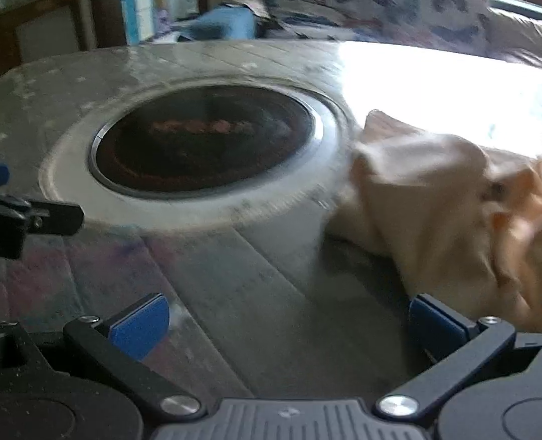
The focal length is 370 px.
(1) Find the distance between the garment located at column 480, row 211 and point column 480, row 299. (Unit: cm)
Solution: 5.1 cm
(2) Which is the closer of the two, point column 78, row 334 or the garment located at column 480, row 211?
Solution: Point column 78, row 334
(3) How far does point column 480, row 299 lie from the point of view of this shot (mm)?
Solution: 154 mm
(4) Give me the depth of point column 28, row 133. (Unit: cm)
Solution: 38.8 cm
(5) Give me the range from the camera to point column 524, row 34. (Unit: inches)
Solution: 56.1 in
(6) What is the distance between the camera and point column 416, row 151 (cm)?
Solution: 21.7 cm
